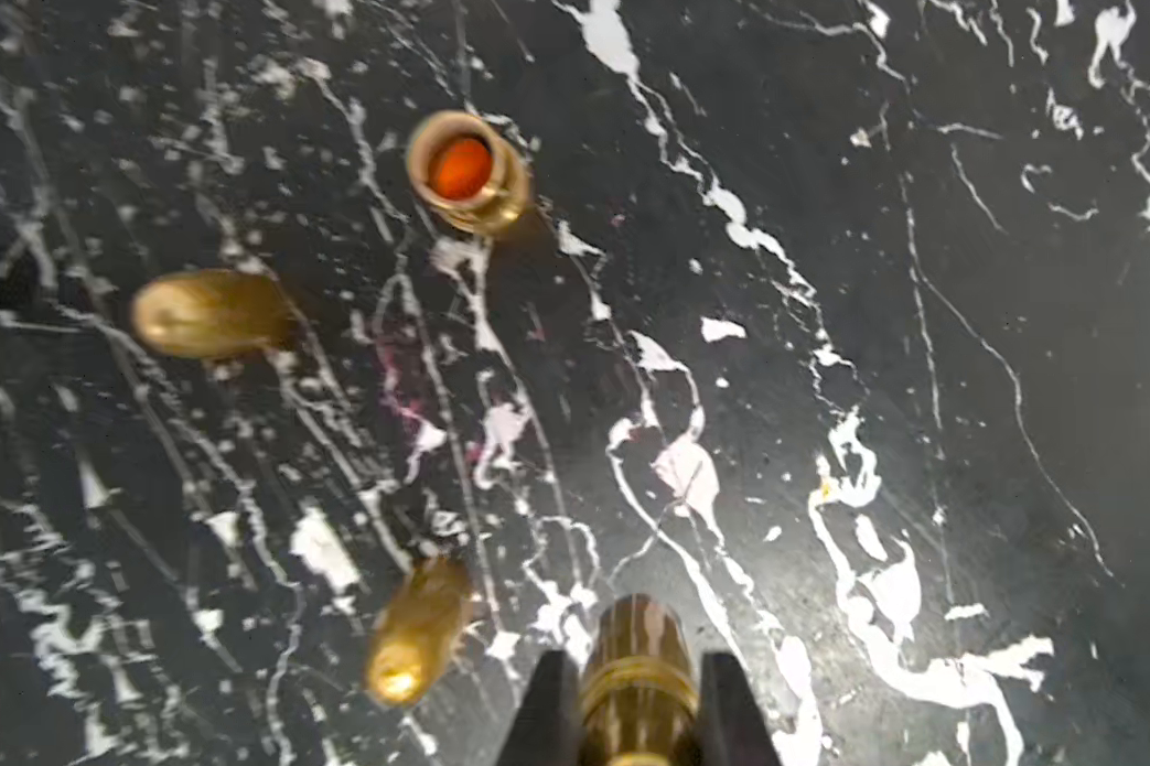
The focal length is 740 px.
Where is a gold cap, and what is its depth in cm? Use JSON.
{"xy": [208, 313], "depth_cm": 15.2}
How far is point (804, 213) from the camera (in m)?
0.193
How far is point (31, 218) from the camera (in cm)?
18.0
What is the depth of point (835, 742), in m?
0.190
